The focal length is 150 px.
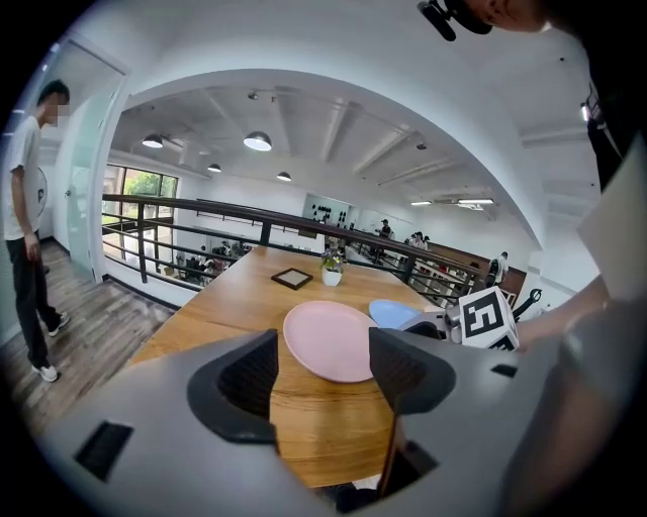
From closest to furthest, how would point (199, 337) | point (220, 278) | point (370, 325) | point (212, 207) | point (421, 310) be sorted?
1. point (199, 337)
2. point (370, 325)
3. point (220, 278)
4. point (421, 310)
5. point (212, 207)

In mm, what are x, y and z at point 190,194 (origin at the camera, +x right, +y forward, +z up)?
(-4935, 4337, 2374)

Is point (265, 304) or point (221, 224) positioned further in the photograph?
point (221, 224)

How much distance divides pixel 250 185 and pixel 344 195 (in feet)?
11.971

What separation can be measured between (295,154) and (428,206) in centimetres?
544.6

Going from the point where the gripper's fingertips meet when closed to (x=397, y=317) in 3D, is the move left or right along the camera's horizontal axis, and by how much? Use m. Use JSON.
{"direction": "right", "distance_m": 0.251}

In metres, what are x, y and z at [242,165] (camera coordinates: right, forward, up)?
(-2.994, 4.689, 3.426)

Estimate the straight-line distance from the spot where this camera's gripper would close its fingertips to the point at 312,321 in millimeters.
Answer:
282

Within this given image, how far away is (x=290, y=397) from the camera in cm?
18.6

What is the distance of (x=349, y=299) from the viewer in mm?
561

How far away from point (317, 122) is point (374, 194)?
340.1cm

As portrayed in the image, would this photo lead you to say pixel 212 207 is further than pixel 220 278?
Yes

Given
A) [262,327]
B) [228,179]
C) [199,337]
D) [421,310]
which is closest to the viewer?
[199,337]

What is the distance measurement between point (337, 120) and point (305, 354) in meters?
4.302

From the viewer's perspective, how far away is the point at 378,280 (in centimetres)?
88.4

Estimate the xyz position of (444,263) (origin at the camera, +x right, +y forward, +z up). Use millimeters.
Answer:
(1240, 1333, -50)

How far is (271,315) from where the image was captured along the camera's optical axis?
366 mm

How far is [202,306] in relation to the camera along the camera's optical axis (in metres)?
0.308

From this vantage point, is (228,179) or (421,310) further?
(228,179)

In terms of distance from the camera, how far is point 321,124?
10.361 ft

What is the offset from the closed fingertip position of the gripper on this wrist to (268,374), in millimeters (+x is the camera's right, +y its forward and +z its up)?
(-41, -35, -16)

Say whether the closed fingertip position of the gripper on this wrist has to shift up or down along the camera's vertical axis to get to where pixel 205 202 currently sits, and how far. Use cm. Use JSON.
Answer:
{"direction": "up", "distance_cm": 47.3}

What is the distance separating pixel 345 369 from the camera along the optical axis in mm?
253

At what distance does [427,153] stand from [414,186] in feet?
7.051

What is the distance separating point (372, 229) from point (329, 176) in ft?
8.693

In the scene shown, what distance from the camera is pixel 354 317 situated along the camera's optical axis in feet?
1.341

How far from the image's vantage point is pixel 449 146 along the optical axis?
2264 mm
